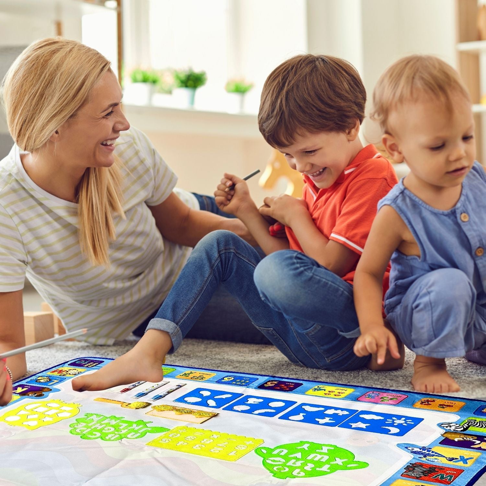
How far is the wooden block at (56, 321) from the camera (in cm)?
156.8
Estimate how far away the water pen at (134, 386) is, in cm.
103.3
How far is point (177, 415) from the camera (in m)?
0.90
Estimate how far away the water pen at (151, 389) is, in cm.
102.0
